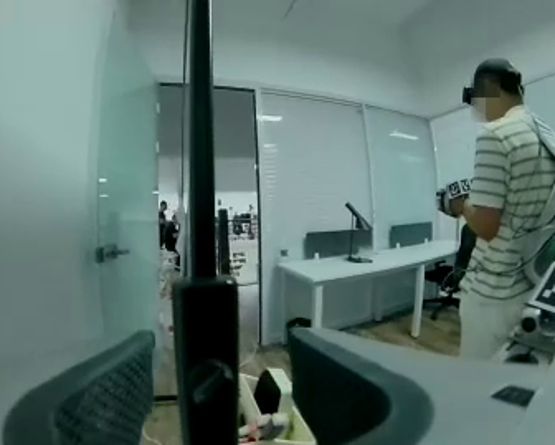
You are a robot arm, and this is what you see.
Prompt: Looking at this photo, is pixel column 246, row 230 or pixel column 370, row 235 farther from where the picture was taken?
Response: pixel column 370, row 235

Prompt: Looking at this photo, is pixel column 260, row 331 or pixel column 392, row 212 farther from where the picture was taken?
Response: pixel column 392, row 212

Prompt: Looking at this photo, is pixel column 265, row 20 or pixel column 354, row 63 farther from where the picture was taken?
Response: pixel column 354, row 63

Prompt: So how far away from us is pixel column 392, row 71 in this picture, in m? Leave out the unit.
Response: 2.57

Prompt: What is the true 3D distance from pixel column 392, row 71 to pixel column 354, row 63, in m? Leave out the unit.
Response: 0.53

